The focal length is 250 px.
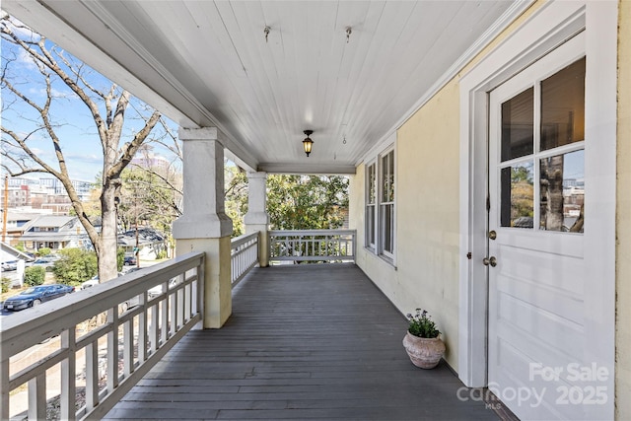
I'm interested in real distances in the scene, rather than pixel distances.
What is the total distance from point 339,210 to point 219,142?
696 cm

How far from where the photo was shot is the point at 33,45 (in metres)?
5.00

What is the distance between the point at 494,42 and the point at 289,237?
5.59m

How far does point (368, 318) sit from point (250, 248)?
311 centimetres

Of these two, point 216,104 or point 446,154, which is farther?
point 216,104

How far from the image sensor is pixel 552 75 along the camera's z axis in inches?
52.2

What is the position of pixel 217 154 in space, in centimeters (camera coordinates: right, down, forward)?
(-109, -63, 282)

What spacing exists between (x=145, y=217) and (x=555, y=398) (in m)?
11.6

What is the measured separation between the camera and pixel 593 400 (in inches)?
40.2

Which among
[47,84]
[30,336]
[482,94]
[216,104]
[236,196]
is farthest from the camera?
[236,196]

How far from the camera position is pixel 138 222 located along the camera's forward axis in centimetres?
984

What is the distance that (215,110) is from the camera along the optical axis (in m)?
2.70

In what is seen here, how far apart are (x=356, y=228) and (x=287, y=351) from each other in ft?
14.1

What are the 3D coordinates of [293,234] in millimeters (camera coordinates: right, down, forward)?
(-550, 587, 6289)

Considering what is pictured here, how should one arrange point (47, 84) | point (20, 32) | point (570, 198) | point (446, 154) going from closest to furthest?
point (570, 198), point (446, 154), point (20, 32), point (47, 84)

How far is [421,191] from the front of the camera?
8.62ft

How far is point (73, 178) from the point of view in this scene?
625 centimetres

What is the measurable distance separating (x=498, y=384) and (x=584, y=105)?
5.63 ft

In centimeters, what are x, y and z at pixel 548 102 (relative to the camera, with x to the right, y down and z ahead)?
(125, -58, 136)

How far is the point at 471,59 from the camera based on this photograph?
1747mm

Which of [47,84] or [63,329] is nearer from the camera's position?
[63,329]

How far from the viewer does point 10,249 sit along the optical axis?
3641mm

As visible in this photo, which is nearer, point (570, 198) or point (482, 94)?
point (570, 198)
